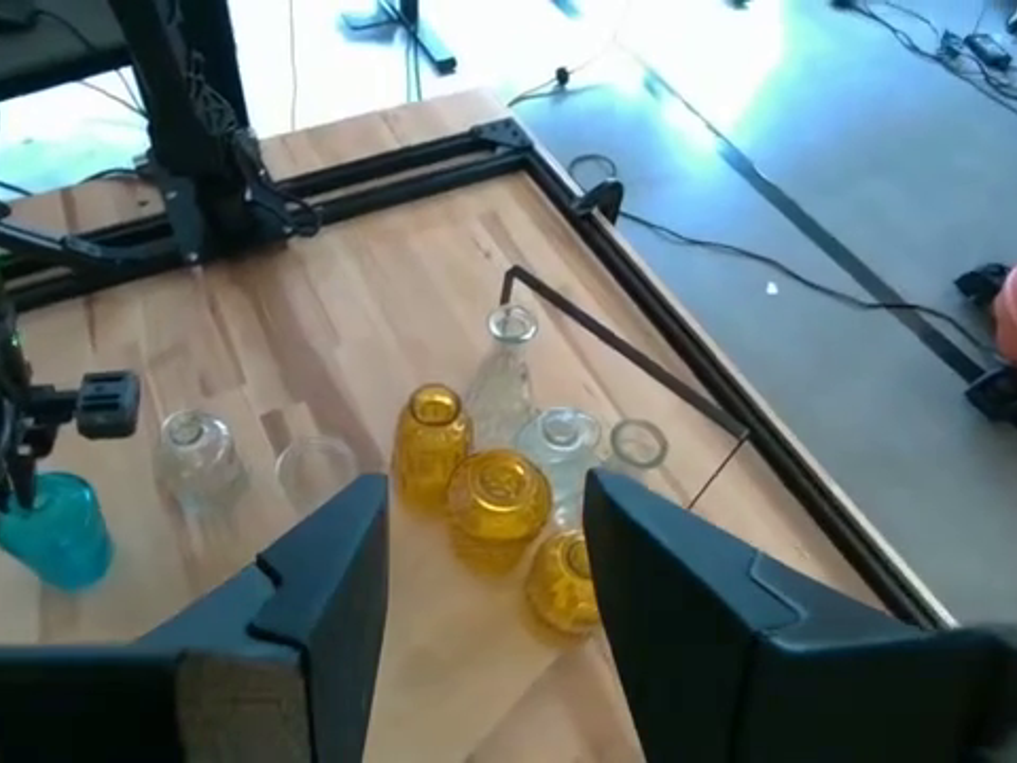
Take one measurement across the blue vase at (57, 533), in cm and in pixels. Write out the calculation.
True span ≈ 7.6 cm
Edges: (30, 568), (92, 490)
Apparent span = √((92 - 30)² + (568 - 490)²) = 100 px
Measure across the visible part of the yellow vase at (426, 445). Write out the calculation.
True span ≈ 5.3 cm
Edges: (396, 438), (468, 456)
Apparent span = √((468 - 396)² + (456 - 438)²) = 74 px
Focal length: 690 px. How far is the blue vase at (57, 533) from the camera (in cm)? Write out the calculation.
Depth = focal length × true span / apparent span = 690 × 7.6 / 100 = 52.4 cm
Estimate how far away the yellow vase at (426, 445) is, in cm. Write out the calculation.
Depth = focal length × true span / apparent span = 690 × 5.3 / 74 = 49.4 cm
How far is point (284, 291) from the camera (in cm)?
73.8
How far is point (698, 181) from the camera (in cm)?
222.9
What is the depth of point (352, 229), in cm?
79.5
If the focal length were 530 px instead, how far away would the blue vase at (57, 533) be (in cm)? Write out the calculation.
Depth = focal length × true span / apparent span = 530 × 7.6 / 100 = 40.3 cm
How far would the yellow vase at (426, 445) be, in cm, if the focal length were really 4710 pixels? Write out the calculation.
Depth = focal length × true span / apparent span = 4710 × 5.3 / 74 = 337.3 cm
